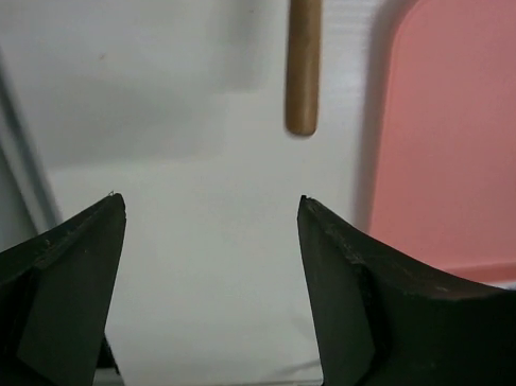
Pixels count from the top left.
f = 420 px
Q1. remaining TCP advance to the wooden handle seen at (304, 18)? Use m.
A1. Approximately 0.060 m

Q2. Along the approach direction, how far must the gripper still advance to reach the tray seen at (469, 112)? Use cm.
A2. Approximately 8.6 cm

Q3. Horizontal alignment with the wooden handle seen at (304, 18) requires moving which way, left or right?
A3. Right

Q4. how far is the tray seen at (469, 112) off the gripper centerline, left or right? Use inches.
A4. Right 5.7 in

